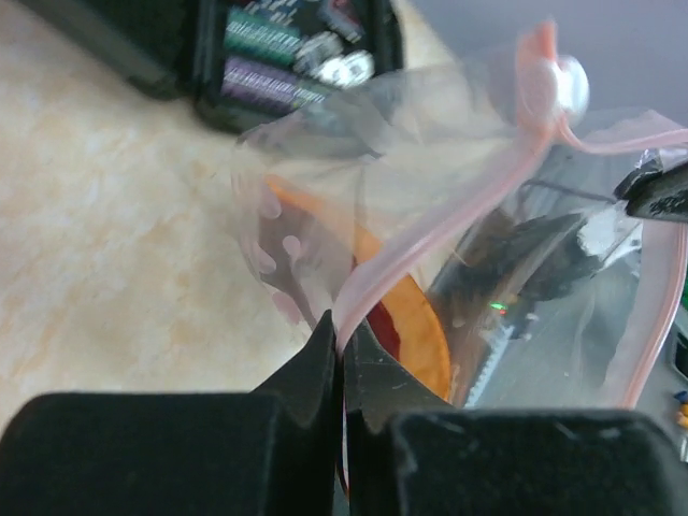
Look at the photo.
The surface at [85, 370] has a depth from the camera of 374 mm.
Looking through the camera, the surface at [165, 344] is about 408 mm away.
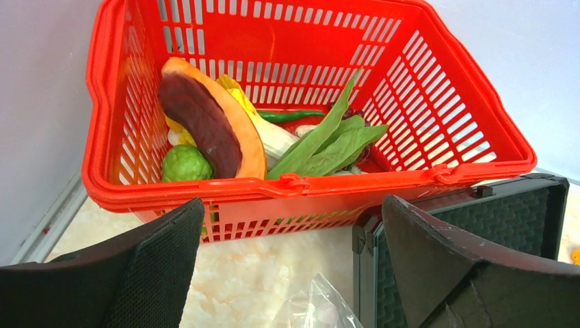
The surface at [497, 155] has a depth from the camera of 355 mm.
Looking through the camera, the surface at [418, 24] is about 472 mm away.
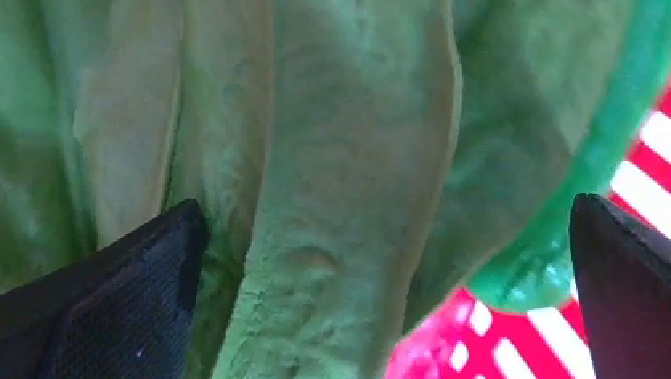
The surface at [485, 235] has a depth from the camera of 152 mm.
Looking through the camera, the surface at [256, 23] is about 121 mm away.
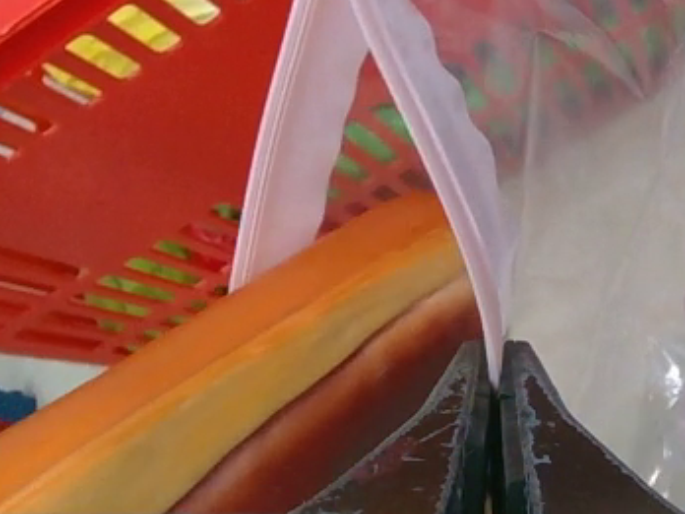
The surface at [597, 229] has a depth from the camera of 315 mm.
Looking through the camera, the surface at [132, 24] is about 284 mm away.
